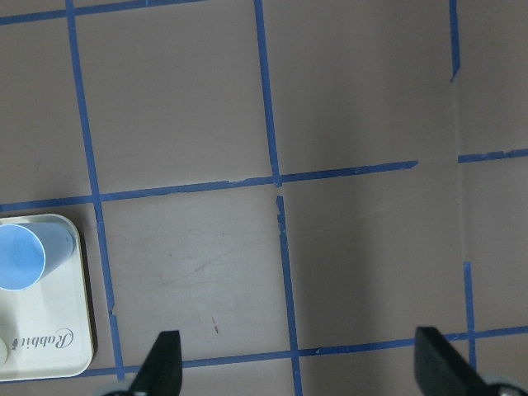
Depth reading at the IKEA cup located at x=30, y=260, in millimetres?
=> 480
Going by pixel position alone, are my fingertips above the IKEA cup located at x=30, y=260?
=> no
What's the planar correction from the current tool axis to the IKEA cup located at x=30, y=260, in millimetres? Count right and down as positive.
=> (-312, 55)
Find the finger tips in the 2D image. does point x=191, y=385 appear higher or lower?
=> lower
